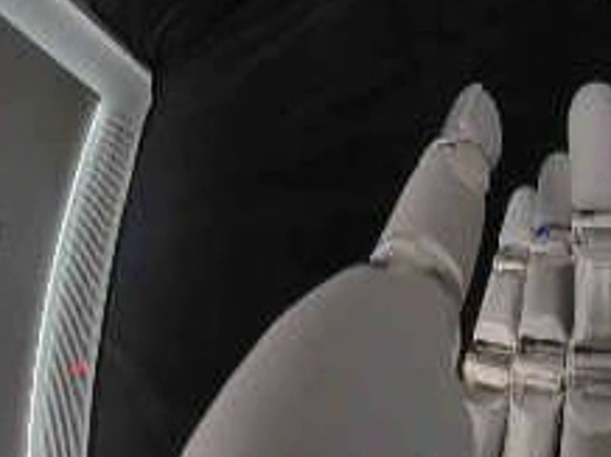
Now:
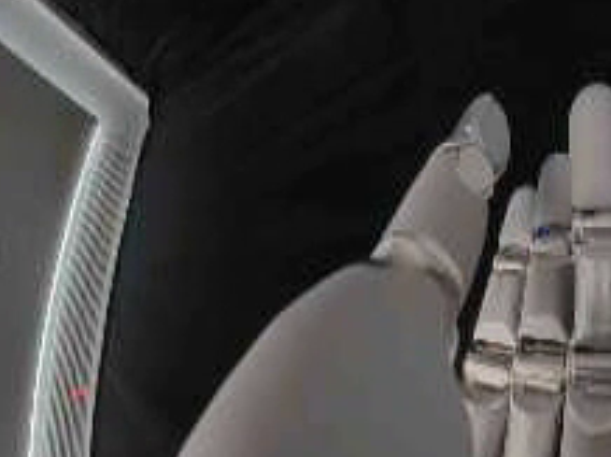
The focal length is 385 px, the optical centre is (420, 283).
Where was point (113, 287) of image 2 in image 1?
[113, 263]
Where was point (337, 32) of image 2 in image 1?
[341, 16]
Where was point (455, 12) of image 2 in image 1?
[458, 2]
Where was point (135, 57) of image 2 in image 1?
[139, 34]
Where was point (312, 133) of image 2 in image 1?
[314, 115]
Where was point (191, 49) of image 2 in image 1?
[195, 27]
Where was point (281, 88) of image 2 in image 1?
[284, 69]
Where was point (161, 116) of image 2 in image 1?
[163, 93]
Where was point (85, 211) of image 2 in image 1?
[87, 185]
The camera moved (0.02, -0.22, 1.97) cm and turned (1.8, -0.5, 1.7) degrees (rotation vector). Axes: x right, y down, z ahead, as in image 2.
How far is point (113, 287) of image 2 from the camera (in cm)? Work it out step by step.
Same point in image 1: (113, 263)
Lens distortion: too large to triangulate
Depth ≈ 116.0 cm
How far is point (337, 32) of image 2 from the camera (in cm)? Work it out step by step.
Same point in image 1: (341, 16)
Lens distortion: too large to triangulate
Depth ≈ 102.9 cm
